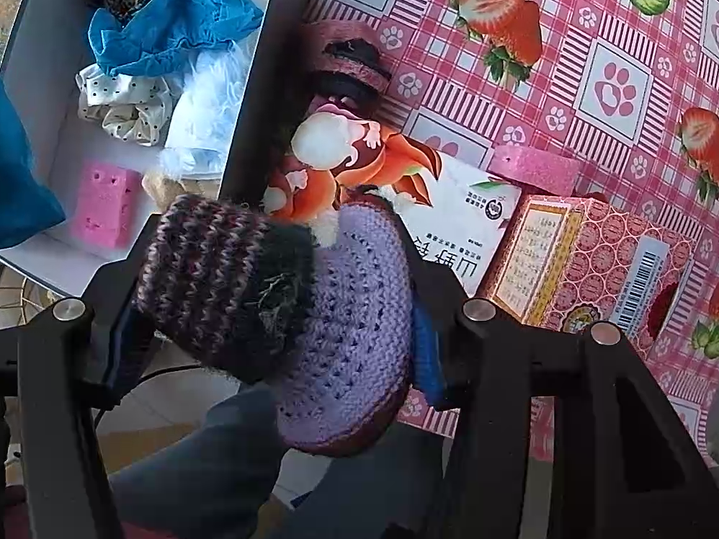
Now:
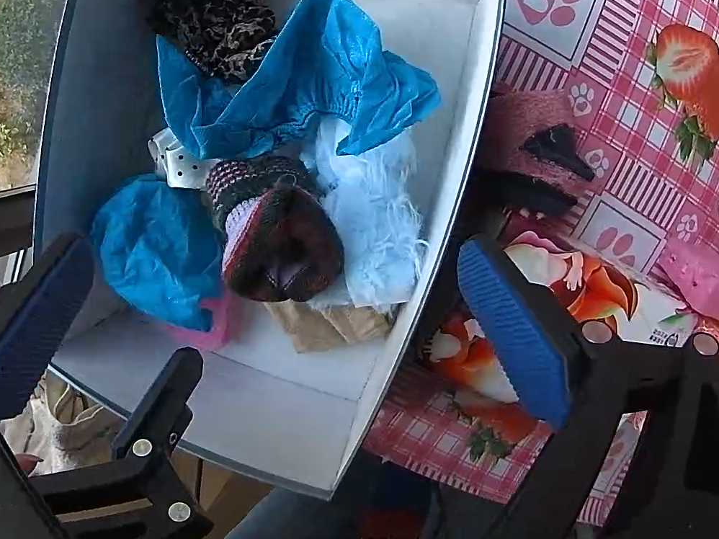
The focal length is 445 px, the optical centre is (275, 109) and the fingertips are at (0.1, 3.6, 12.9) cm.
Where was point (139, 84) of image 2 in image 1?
[77, 51]
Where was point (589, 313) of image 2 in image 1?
[393, 169]
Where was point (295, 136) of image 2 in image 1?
[170, 59]
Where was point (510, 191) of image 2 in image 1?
[320, 85]
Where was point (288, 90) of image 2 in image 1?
[168, 27]
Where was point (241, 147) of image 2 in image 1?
[130, 59]
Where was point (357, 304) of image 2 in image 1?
[201, 171]
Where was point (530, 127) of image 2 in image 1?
[330, 39]
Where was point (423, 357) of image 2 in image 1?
[258, 209]
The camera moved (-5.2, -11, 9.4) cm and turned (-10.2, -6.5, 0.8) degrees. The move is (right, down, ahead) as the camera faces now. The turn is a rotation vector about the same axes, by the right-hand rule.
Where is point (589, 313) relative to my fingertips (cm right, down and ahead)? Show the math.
Match in image 1: (393, 169)
Lens distortion: too large to triangulate
Depth by eye ≈ 16.1 cm
Right of the camera ≈ 15.5 cm
Down from the camera ≈ 10.1 cm
Offset = (right, down, depth) - fingertips = (15.5, 10.1, 16.1) - (0.1, 3.6, 12.9) = (15.4, 6.5, 3.2) cm
Between the fingers? no
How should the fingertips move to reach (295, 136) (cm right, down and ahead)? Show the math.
Match in image 1: (170, 59)
Lens distortion: small
With the camera's turn undone = (170, 59) rotated by (10.2, 6.5, -0.8) degrees = (218, -21)
Disparity in y = -21 - 136 = -157 px
Pixels from centre = -21 - 109 = -130 px
Depth = (focal length × move down - pixels from centre × move ahead) / disparity = (445 × (-11) - (-130) × 9.4) / (-157) = (-4895 - (-1222)) / (-157) = -3673 / (-157) = 23.4 cm
Right of the camera = (x - centre x) × depth / focal length = (295 - 275) × 23.4 / 445 = 1.1 cm
Down from the camera = (y - centre y) × depth / focal length = (136 - 109) × 23.4 / 445 = 1.4 cm
Offset = (right, down, depth) - fingertips = (1.1, 1.4, 23.4) - (0.1, 3.6, 12.9) = (1.0, -2.2, 10.5) cm
Between the fingers? no
